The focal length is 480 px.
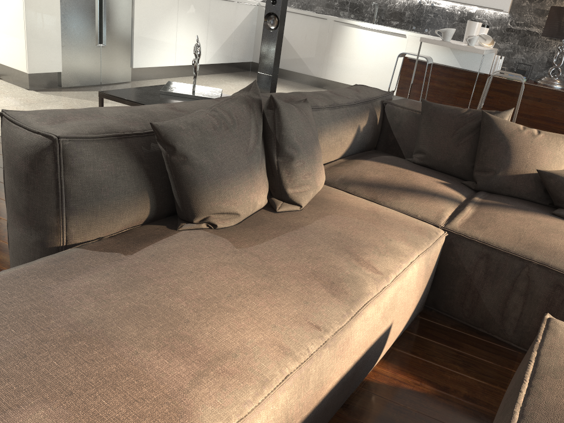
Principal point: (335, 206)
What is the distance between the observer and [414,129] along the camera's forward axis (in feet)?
8.78

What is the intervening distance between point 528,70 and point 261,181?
20.3ft

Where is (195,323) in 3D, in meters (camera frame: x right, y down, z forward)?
(-0.30, 0.25, 1.04)

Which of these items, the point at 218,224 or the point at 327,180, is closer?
the point at 218,224

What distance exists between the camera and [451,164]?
2.42m

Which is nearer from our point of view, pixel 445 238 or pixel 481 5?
pixel 445 238

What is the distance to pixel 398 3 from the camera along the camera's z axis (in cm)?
703

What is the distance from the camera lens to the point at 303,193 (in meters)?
1.69

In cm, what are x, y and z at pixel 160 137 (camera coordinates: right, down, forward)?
(-47, -19, 131)

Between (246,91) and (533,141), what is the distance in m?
1.38

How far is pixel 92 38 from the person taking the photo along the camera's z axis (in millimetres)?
4505

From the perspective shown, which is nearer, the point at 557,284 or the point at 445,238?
the point at 557,284

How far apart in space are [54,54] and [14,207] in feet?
11.5

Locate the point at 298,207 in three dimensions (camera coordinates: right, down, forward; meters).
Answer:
(-0.13, 0.00, 1.68)

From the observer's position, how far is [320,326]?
3.78 ft

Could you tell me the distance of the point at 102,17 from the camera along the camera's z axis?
457 centimetres

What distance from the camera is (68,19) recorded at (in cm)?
423

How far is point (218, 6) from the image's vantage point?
20.3ft

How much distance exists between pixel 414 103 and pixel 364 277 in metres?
1.64

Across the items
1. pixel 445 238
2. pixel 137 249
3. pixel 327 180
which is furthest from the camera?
pixel 327 180

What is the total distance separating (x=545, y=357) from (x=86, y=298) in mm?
1088

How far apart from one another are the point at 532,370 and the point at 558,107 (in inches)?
225

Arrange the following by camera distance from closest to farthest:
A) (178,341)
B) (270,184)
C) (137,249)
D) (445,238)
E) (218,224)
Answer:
(178,341) → (137,249) → (218,224) → (270,184) → (445,238)
